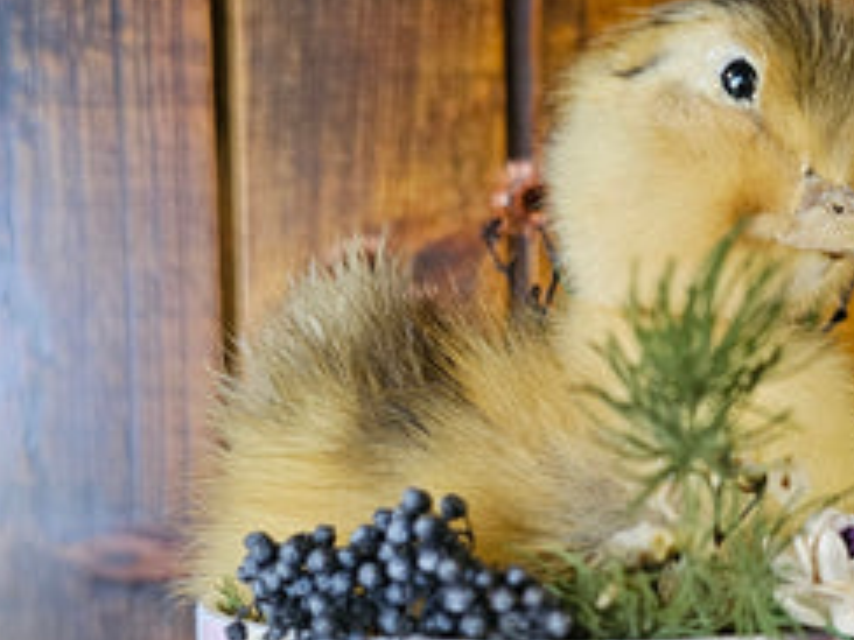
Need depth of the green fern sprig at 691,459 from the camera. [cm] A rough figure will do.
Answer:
28
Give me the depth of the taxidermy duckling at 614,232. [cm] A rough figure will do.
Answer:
31
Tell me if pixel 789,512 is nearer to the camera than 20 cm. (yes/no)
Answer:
no
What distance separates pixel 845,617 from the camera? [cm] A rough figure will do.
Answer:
29
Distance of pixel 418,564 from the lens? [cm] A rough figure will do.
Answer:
28
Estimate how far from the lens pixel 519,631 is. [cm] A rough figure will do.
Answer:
28
